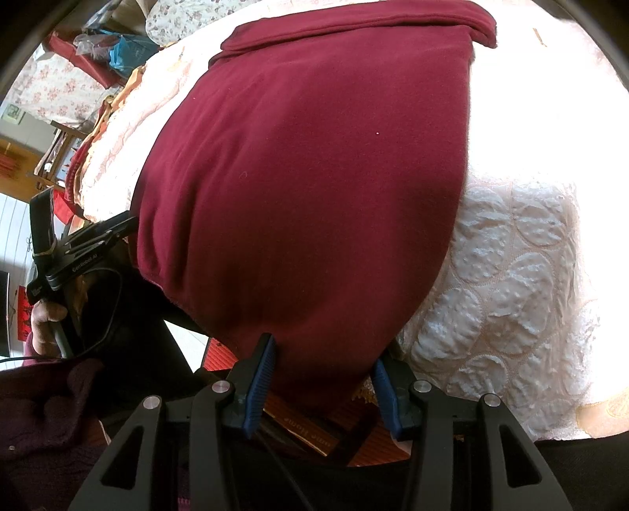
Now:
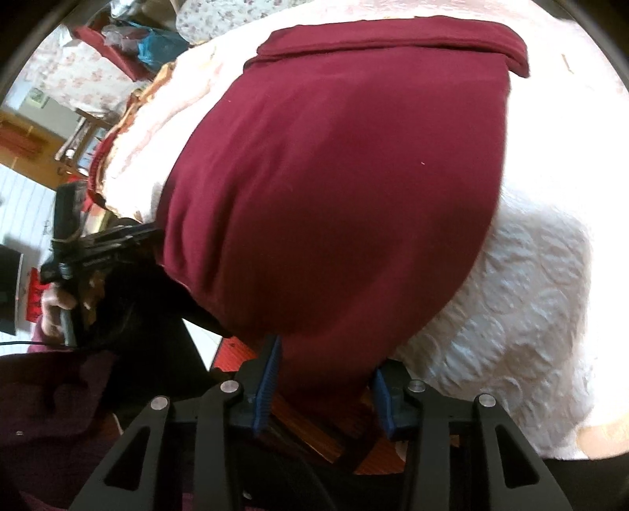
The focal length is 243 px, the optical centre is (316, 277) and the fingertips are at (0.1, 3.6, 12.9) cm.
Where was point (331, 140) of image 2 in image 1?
[289, 124]
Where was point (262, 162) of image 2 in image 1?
[221, 153]
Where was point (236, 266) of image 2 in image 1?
[201, 259]
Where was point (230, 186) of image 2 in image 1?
[192, 180]
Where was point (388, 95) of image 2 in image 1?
[346, 74]
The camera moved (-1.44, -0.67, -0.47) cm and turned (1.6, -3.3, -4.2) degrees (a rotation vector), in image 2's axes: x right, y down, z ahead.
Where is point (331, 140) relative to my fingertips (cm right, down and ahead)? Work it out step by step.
Match in image 1: (289, 124)
Lens distortion: too large to triangulate
Depth by eye ~ 14.4 cm
Right of the camera ~ 1.0 cm
Down from the camera ~ -9.1 cm
From the fingertips = (right, down, depth) - fingertips = (1.0, -9.1, 14.4) - (0.1, 3.6, 12.9) = (0.9, -12.7, 1.5) cm
Between the fingers? no
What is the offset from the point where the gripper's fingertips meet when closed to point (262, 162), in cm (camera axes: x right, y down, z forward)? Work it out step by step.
Match in image 1: (221, 153)
Lens distortion: too large to triangulate
Depth by eye ~ 16.9 cm
Right of the camera ~ -4.2 cm
Down from the camera ~ -8.9 cm
From the fingertips = (right, down, depth) - fingertips = (-4.2, -8.9, 16.9) - (0.1, 3.6, 12.9) = (-4.3, -12.5, 4.0) cm
Between the fingers? no
